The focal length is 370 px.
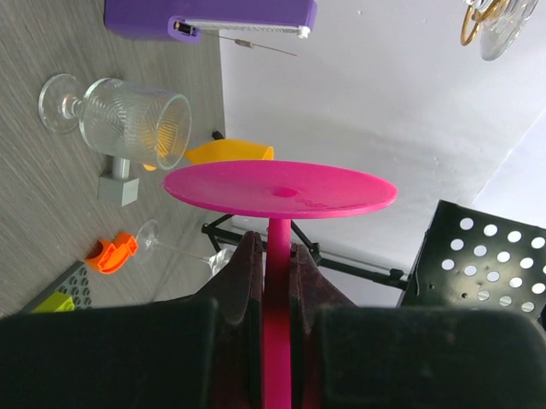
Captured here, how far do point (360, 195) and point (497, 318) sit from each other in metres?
0.085

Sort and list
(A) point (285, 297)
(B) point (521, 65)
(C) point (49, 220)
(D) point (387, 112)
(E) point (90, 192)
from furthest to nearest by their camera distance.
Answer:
(D) point (387, 112), (B) point (521, 65), (E) point (90, 192), (C) point (49, 220), (A) point (285, 297)

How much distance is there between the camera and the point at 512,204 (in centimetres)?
79.2

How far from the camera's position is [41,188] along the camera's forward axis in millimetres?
350

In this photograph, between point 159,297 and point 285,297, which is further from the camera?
point 159,297

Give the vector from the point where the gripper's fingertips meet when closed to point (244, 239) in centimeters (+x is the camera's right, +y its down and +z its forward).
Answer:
(-1.4, -0.5, -0.5)

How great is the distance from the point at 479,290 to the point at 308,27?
0.582 meters

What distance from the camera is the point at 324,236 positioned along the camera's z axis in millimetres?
1083

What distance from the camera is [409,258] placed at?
1.041 m

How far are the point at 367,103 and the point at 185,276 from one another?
0.533 m

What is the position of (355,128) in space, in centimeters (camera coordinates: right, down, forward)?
(17.1, -15.8, 75.7)

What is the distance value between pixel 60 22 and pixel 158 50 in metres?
0.168

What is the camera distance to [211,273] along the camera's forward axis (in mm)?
1025

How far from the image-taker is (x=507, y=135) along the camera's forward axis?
2.204ft

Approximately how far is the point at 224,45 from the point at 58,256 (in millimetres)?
475

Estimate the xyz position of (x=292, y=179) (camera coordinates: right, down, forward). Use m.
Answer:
(0.007, -0.009, 0.134)

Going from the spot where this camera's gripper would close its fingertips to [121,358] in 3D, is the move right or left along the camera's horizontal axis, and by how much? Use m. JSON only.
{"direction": "left", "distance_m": 0.016}

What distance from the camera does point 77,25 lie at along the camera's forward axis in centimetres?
33.9

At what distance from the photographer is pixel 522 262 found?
0.644 m

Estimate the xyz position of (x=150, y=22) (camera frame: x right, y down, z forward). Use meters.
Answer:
(-0.120, -0.179, 0.365)

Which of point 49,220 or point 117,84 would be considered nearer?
point 117,84

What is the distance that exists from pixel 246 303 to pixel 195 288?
2.915 ft

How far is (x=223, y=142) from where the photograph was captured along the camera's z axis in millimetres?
502

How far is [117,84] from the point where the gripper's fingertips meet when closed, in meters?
0.246

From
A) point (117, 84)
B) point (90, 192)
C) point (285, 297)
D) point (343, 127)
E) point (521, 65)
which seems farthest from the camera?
point (343, 127)

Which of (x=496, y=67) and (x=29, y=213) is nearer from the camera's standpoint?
(x=29, y=213)

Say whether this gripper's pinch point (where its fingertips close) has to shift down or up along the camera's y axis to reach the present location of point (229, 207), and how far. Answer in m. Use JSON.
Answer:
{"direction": "up", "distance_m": 0.018}
